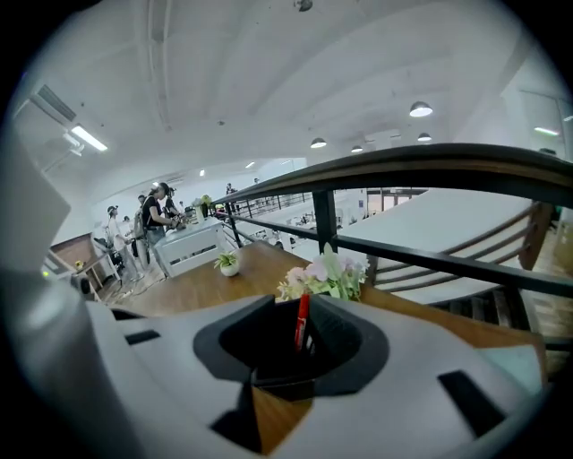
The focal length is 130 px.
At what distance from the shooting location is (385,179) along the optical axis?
0.233 m

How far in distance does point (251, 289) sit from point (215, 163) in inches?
165.48

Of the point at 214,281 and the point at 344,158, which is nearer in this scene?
the point at 344,158

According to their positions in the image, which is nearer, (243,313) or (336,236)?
(243,313)

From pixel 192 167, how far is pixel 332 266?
4.334 metres

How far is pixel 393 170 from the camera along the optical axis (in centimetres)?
20.9

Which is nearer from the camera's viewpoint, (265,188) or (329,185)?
(329,185)

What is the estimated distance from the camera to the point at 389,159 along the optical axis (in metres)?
0.208

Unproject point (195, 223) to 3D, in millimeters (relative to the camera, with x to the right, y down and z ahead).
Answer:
(-1347, -71, 1678)

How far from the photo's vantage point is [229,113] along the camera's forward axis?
2821 mm

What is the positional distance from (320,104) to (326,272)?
187.63 inches

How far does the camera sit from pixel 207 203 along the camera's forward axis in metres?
2.337

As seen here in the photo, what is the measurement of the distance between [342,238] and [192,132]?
4.433 meters

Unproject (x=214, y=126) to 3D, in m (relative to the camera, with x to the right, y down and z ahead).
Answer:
(-2.118, -2.821, 2.919)

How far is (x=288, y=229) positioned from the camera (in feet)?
2.022

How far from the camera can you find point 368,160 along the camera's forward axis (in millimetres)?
240

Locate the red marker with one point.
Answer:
(302, 324)

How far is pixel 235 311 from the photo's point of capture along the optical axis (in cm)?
7.0
